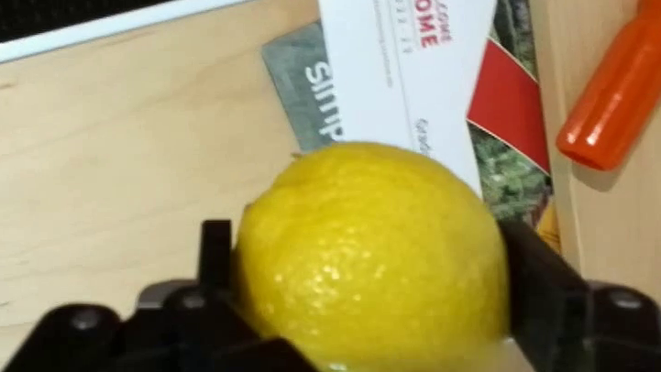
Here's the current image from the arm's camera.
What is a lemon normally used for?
Flavouring food and drinks

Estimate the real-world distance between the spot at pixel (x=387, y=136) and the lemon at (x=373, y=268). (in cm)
22.2 centimetres

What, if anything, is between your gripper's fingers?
A yellow lemon

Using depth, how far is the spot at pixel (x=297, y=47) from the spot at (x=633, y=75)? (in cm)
15.3 centimetres

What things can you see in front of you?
I can see a lemon, some printed cards or papers, a shiny orange-red object and a light wooden surface.

